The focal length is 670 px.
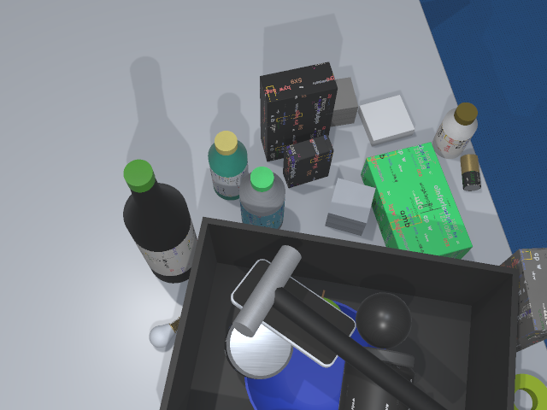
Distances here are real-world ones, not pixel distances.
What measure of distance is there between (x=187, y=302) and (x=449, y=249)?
36.9cm

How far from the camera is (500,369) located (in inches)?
30.34

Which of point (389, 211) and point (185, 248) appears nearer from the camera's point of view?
point (185, 248)

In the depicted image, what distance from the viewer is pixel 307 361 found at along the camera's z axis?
0.90m

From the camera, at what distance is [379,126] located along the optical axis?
101.8cm

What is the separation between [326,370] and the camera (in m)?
0.90

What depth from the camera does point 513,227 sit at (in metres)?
1.99

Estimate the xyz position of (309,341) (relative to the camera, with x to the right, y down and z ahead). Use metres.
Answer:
(0.043, 0.160, 0.785)

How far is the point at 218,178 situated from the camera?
926mm

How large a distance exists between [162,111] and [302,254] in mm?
357

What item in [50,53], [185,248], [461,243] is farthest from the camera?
[50,53]

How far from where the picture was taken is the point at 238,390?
893mm

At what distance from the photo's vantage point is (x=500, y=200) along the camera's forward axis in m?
2.02

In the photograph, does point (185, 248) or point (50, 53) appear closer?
point (185, 248)

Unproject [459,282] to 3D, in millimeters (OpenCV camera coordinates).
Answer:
(236, 98, 847)

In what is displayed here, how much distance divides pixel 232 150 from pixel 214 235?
11.5 centimetres

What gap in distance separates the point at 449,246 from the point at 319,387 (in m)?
0.26

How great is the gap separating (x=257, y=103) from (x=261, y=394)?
0.45m

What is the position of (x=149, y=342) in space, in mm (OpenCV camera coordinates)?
(-170, 190, 917)

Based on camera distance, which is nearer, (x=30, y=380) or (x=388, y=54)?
(x=30, y=380)

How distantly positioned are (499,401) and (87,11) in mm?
866

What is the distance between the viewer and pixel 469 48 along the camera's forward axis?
222.0 cm

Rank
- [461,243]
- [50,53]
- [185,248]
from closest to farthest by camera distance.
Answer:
[185,248], [461,243], [50,53]
